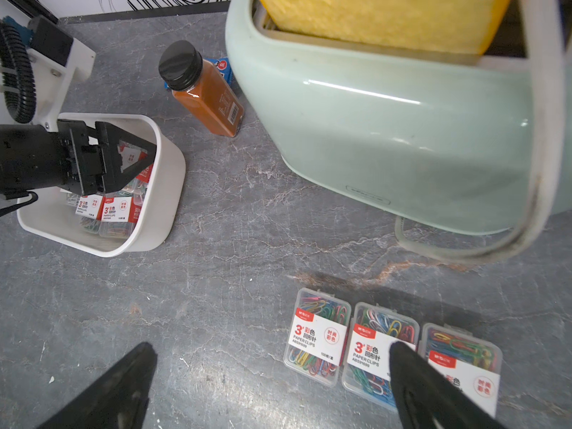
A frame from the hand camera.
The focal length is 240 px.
**Question:** Determine the axial distance between the fingertips and the white storage box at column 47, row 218. A rough figure will do.
**Answer:** 25 centimeters

**Question:** Do you need to move left to be aligned with the white storage box? Reply YES or NO.
**Answer:** YES

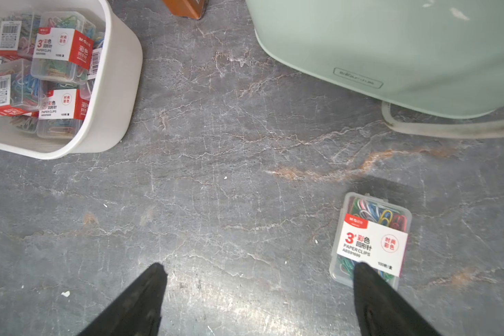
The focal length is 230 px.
**Question:** Determine the axial distance between the fingertips and the white storage box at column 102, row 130. A rough figure will do.
**Answer:** 14 centimeters

**Question:** Do you need to move left to be aligned with the white storage box? Reply YES or NO.
**Answer:** YES

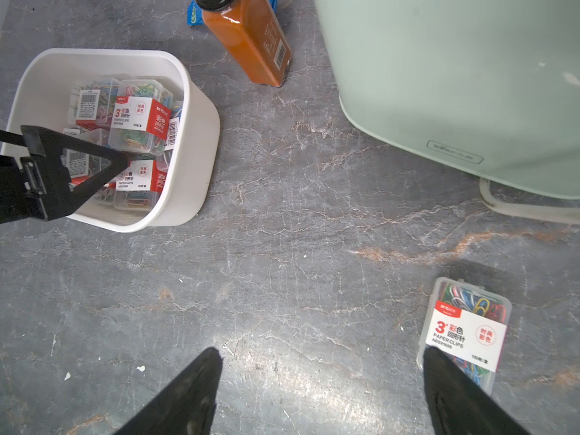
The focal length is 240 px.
**Question:** Determine the axial distance between the fingertips and the white storage box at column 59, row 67. A rough figure will do.
**Answer:** 26 centimeters

**Question:** Do you need to move left to be aligned with the amber jar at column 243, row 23? Reply YES or NO.
**Answer:** YES

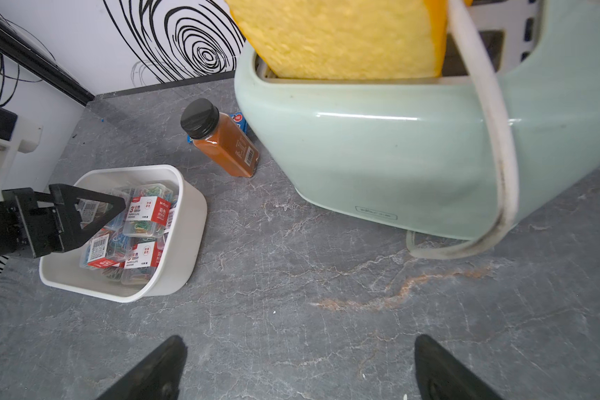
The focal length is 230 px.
**Question:** Determine the axial distance between the fingertips and the spongy yellow slice. A rough figure will do.
**Answer:** 7 centimeters

**Question:** Do you need to move left to be aligned with the spongy yellow slice? Reply YES or NO.
**Answer:** NO

